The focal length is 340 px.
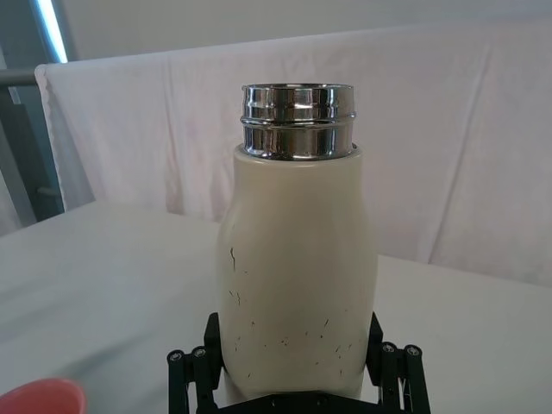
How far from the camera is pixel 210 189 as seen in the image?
70.9 cm

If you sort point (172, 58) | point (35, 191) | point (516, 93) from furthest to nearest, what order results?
point (35, 191) → point (172, 58) → point (516, 93)

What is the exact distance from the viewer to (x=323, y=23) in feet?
2.293

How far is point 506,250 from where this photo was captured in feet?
1.535

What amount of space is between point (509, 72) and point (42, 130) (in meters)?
1.200

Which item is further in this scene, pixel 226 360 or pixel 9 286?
pixel 9 286

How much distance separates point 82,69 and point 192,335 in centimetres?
70.7

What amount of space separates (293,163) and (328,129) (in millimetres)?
16

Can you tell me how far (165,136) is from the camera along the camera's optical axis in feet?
2.359

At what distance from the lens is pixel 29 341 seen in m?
0.369

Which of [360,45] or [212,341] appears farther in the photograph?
[360,45]

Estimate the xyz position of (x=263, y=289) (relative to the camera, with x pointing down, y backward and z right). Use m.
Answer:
(0.028, -0.123, -0.006)

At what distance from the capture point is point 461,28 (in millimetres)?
411

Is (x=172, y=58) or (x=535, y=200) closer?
(x=535, y=200)

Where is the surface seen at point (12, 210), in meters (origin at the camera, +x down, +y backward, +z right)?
(-0.005, -1.036, -0.821)

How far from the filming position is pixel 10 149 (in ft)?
3.394

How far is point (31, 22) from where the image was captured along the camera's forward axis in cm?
113.5

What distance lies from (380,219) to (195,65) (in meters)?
0.430

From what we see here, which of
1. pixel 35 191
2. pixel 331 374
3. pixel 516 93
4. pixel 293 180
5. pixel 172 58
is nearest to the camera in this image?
pixel 293 180

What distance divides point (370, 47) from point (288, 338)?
45.6 centimetres

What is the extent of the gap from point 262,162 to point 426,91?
41.9cm

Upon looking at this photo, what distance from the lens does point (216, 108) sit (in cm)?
63.0

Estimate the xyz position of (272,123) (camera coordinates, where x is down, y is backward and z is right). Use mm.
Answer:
(-29, -110, -2)
